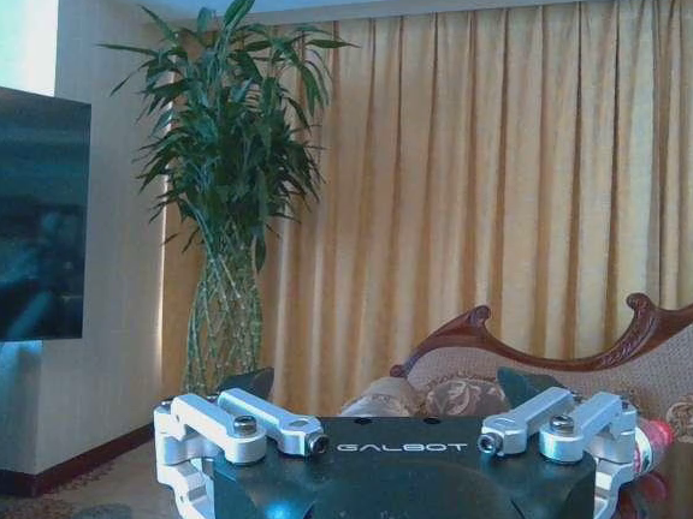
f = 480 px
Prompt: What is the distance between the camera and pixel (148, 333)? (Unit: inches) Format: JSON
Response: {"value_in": 105.7}

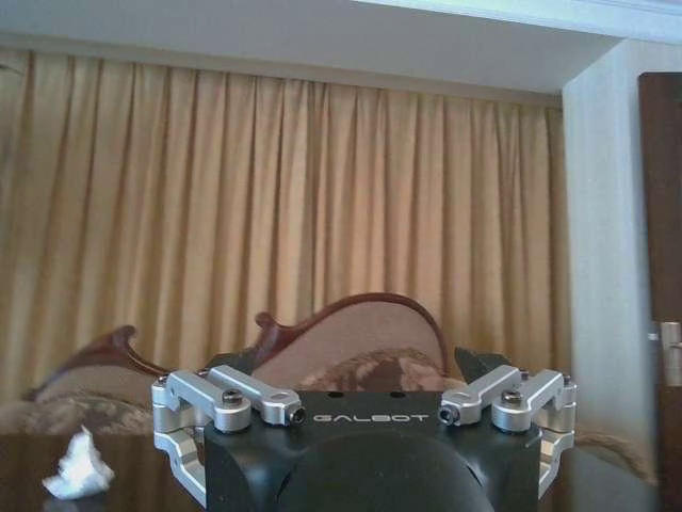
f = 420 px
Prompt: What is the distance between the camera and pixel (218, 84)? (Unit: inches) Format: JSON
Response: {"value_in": 95.0}

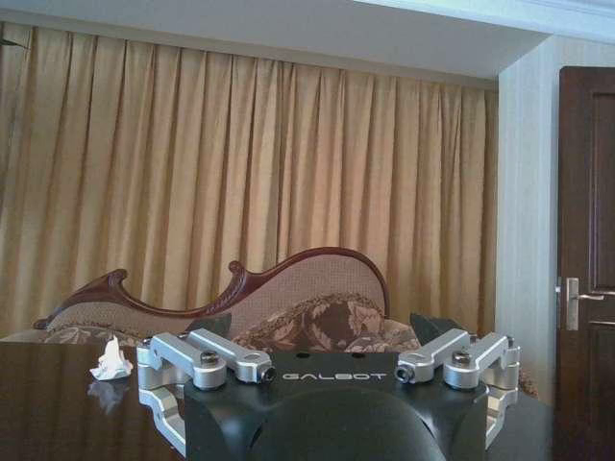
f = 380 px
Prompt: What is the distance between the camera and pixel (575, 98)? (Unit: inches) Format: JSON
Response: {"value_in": 70.3}

